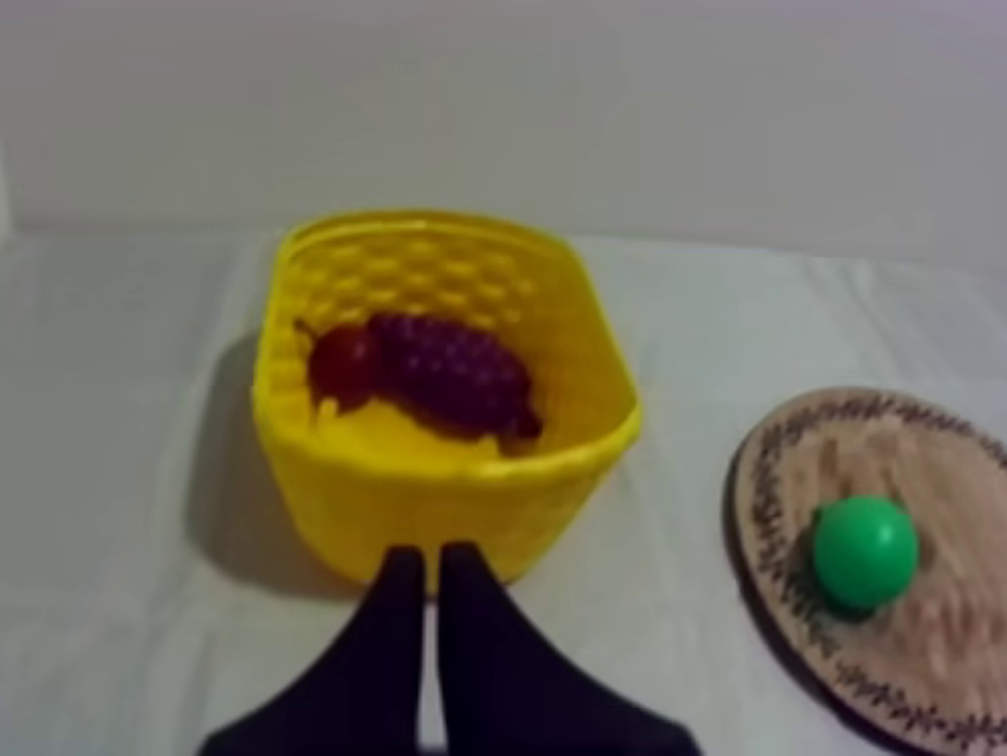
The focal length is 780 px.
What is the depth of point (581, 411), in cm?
43.6
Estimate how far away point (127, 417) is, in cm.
51.1
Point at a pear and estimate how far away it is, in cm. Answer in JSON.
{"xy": [865, 551], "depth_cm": 37.8}
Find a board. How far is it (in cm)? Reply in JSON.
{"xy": [965, 622], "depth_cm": 38.9}
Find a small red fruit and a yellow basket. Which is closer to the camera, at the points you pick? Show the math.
Small red fruit: pixel (340, 362), depth ≈ 50.4 cm
Yellow basket: pixel (443, 493), depth ≈ 34.2 cm
Comparison: 34.2 < 50.4
Closer: yellow basket
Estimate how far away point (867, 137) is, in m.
0.682
